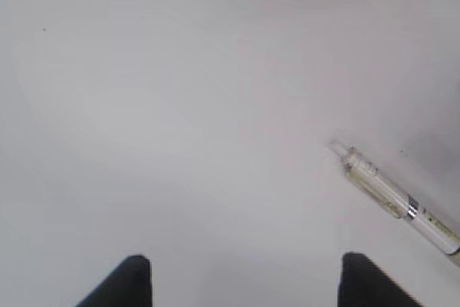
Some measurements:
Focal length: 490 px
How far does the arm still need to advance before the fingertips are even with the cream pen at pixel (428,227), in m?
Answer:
0.151 m
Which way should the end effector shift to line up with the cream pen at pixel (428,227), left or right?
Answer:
Right
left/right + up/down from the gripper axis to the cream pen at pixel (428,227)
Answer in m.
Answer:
Right: 0.106 m; down: 0.065 m
